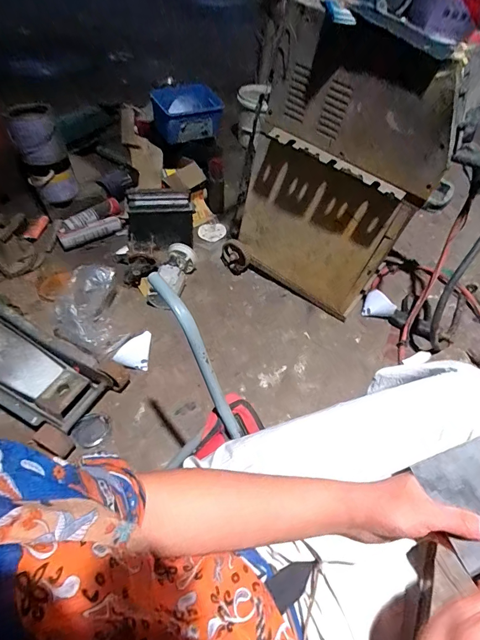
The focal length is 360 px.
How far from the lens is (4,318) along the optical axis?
101.0cm

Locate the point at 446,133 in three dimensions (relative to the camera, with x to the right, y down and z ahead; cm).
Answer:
(43.2, -39.0, 75.2)

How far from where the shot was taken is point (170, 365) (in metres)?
1.09

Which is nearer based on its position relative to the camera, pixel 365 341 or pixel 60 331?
pixel 60 331

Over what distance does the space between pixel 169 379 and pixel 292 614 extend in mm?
765

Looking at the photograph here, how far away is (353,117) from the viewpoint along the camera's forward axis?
2.752 feet

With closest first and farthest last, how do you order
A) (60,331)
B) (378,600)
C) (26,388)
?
1. (378,600)
2. (26,388)
3. (60,331)

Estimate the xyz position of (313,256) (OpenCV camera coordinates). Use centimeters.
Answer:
(24.1, -20.7, 117.4)

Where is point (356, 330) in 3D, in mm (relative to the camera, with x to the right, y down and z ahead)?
(395, 37, 1220)

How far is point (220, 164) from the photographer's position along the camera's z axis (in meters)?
1.40

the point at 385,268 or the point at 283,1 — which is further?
the point at 385,268

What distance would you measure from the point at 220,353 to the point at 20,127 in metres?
1.10

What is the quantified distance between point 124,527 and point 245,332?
89.4cm

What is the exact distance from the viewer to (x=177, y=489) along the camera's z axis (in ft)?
1.16

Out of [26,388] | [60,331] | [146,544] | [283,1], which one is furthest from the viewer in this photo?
[60,331]

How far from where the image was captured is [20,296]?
49.84 inches

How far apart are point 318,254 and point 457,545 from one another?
93.2 centimetres

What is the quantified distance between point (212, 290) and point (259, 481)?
0.97 meters

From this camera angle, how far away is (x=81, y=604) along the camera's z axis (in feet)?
0.72

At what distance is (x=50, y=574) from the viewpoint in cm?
22.1

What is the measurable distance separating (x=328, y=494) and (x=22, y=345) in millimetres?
930

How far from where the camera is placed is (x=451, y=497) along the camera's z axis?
32.8 cm

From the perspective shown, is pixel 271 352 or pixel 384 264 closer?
pixel 271 352
